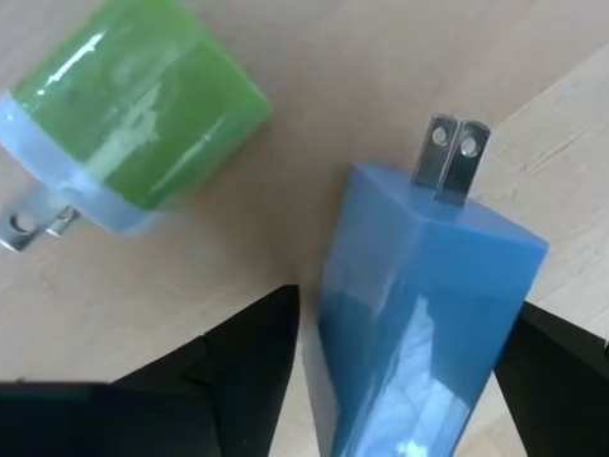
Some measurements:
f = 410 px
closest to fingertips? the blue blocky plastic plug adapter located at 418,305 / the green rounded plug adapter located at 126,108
the blue blocky plastic plug adapter
